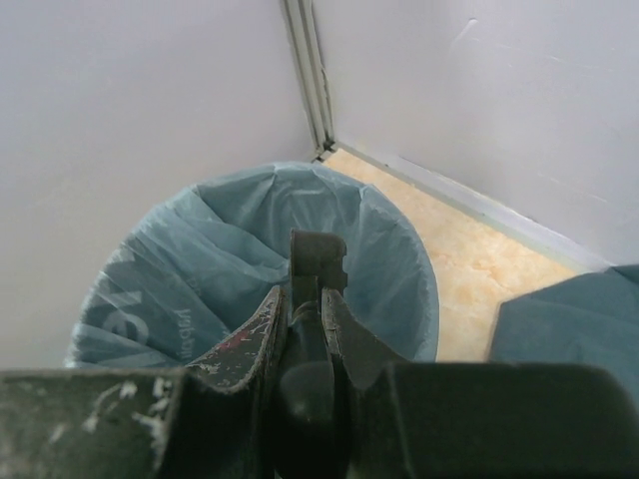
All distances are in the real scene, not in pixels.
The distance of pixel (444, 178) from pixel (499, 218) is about 107 mm.
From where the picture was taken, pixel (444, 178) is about 626 mm away.
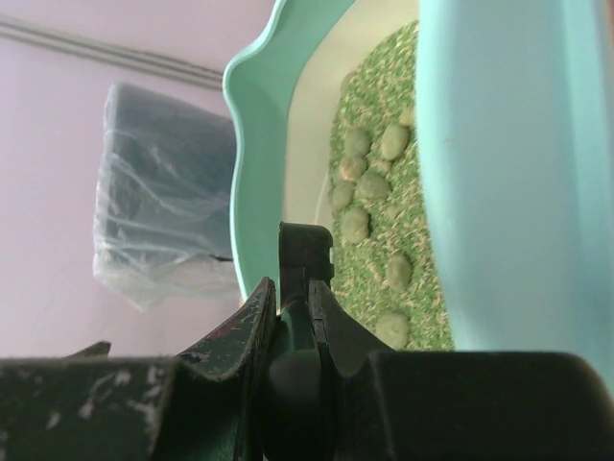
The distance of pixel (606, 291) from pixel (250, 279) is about 302 mm.
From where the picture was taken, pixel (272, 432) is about 76 mm away.
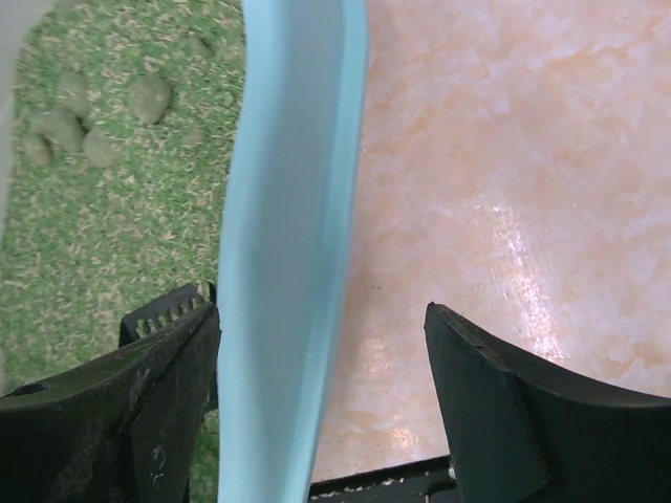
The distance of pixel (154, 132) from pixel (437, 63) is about 228 mm.
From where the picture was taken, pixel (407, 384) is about 320 mm away.
